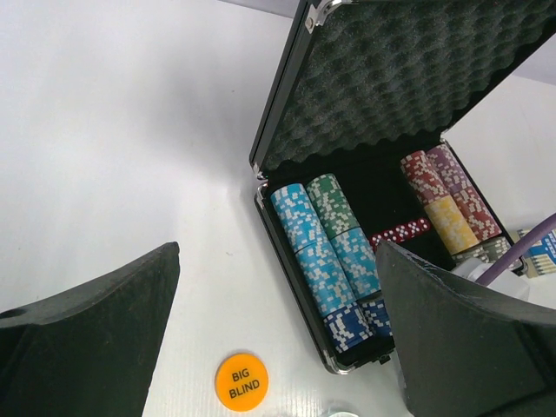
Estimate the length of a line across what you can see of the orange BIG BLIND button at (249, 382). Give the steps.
Actual size ≈ 4.8 cm
Edges: (215, 382), (268, 382)
Size in pixels = 268 − 215 = 53 px
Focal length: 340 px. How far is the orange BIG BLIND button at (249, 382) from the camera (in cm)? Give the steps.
Depth = focal length × actual size ÷ size in pixels = 340 × 4.8 ÷ 53 = 30.8 cm
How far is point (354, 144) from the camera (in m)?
0.406
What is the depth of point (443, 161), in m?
0.445
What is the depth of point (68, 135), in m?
0.366
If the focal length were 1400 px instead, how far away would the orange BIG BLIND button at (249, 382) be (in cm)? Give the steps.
Depth = focal length × actual size ÷ size in pixels = 1400 × 4.8 ÷ 53 = 126.8 cm
